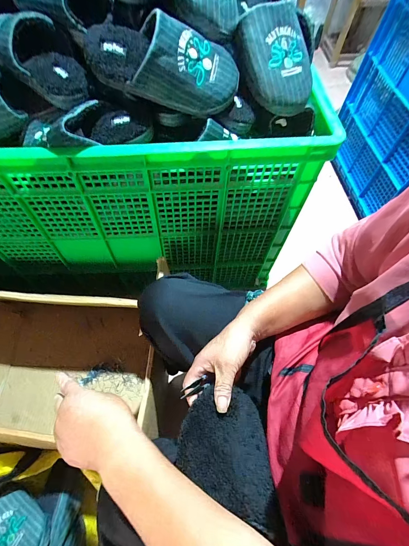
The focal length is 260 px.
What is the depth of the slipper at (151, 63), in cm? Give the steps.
Edge pixels: (86, 33), (238, 87)
True span across the view: about 27.5 cm
Apparent span = sqrt((238 - 86)^2 + (87 - 33)^2) = 161 px
Distance from the camera = focal length * true span / apparent span = 260 * 27.5 / 161 = 44.4 cm
